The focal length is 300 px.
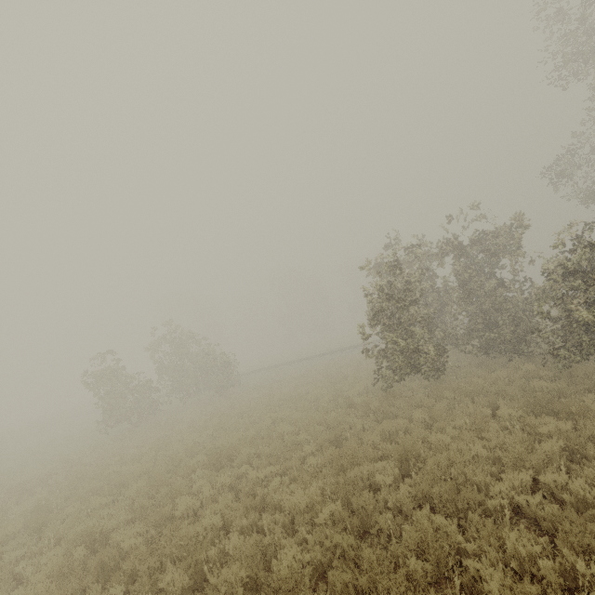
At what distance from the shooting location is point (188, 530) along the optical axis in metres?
6.35

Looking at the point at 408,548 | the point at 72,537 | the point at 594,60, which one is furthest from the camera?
the point at 594,60

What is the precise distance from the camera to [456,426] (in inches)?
336

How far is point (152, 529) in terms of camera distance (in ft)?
23.4

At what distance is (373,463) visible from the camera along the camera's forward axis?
7.96 metres

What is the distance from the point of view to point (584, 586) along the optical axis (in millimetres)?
3711

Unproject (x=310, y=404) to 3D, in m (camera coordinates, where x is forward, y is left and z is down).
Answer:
(15.07, -0.68, 5.44)

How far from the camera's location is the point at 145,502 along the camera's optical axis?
8453mm

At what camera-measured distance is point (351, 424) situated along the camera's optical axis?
1117 centimetres

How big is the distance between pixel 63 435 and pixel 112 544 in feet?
81.4

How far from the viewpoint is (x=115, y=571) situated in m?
6.30

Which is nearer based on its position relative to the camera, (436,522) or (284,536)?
(436,522)

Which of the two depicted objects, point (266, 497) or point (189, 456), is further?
point (189, 456)

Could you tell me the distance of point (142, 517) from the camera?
799 centimetres

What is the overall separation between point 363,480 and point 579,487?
388 cm

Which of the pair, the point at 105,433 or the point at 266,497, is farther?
the point at 105,433

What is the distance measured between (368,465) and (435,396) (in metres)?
5.07

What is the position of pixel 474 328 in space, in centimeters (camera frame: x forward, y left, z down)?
(1414, -842, 148)

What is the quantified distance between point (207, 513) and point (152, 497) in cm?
317

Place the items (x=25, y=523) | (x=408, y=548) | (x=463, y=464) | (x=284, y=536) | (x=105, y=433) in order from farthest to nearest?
(x=105, y=433) > (x=25, y=523) > (x=463, y=464) > (x=284, y=536) > (x=408, y=548)

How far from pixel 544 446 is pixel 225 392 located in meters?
20.8

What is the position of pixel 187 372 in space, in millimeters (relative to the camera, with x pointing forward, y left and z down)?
(24875, 9212, 6258)

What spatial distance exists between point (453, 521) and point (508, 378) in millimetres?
8162
